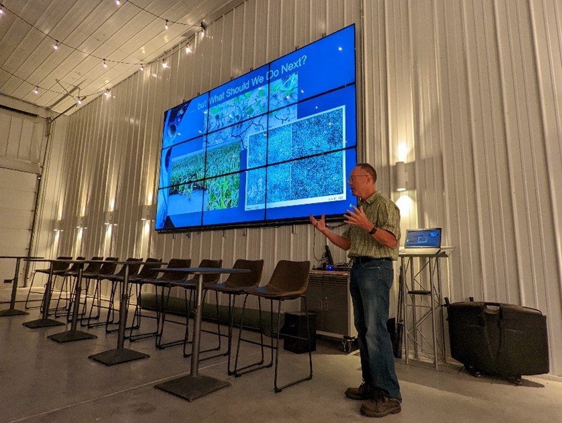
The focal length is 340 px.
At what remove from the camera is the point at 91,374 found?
2.76 metres

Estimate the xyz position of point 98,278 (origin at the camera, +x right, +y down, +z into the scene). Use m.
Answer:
(-2.83, 1.03, 5.22)

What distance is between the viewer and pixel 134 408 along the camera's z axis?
84.4 inches

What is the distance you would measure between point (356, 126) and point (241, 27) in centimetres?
347

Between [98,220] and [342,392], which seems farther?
[98,220]

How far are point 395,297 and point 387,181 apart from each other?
4.45 ft

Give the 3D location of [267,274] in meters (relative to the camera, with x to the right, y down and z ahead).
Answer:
(-0.20, 0.94, 5.05)

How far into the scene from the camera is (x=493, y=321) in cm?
284

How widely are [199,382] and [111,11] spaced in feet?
23.1

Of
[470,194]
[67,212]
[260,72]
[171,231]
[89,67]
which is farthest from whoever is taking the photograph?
[67,212]

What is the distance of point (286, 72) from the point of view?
5.14 meters

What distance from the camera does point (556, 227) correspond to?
2998 mm

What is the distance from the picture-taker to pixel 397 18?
4.25 metres

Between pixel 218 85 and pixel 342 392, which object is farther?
pixel 218 85

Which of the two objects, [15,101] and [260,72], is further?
[15,101]

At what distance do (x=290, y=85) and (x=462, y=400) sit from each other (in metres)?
4.34

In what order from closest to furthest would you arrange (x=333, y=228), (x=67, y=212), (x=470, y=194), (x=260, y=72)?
(x=470, y=194), (x=333, y=228), (x=260, y=72), (x=67, y=212)

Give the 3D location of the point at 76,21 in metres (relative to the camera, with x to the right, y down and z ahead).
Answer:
(-4.15, -3.85, 6.84)

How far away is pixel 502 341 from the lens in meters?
2.77

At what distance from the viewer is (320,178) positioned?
4.48 metres

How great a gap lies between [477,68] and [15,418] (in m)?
4.85

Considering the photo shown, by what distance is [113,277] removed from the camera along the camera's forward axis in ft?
16.0

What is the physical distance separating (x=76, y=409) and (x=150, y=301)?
4.35 metres
